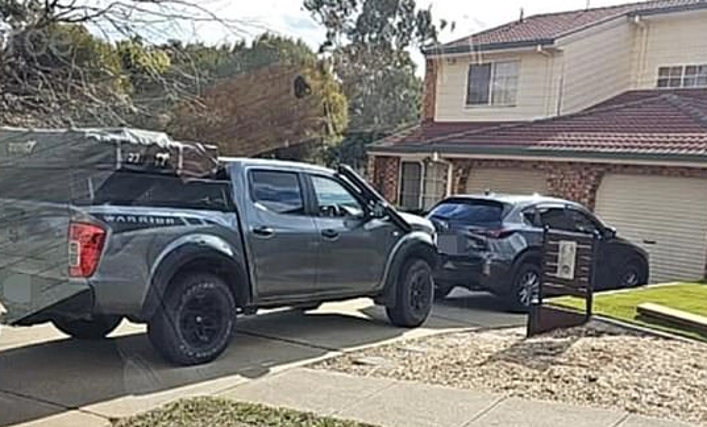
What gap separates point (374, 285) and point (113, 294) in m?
3.36

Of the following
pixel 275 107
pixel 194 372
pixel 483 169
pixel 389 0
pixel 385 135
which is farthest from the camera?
pixel 389 0

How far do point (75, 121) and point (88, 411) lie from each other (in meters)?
7.30

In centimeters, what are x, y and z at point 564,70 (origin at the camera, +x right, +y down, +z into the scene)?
(526, -357, 2060)

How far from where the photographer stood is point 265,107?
2270cm

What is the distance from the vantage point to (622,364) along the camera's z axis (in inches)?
279

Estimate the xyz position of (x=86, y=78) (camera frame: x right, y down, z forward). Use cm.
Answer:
(-393, -198, 1199)

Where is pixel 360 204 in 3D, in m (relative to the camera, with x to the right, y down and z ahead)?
(0.07, -0.09, 8.93)

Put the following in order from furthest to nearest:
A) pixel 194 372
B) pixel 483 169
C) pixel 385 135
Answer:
pixel 385 135, pixel 483 169, pixel 194 372

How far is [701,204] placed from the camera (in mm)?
15603

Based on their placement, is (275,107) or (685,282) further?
(275,107)

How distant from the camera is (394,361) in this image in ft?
23.7

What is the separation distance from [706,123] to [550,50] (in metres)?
4.91

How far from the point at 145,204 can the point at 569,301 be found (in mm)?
5784

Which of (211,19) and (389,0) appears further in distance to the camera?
(389,0)

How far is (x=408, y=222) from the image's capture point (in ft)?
30.7

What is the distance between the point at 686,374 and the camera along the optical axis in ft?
22.3

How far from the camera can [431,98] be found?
2348cm

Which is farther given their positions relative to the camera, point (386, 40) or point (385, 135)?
point (386, 40)

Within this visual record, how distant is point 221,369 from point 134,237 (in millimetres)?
1363

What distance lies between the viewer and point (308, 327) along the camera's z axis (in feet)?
29.7

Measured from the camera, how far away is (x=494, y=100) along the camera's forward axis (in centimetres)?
2185

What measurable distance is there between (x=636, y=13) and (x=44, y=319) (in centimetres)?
1829
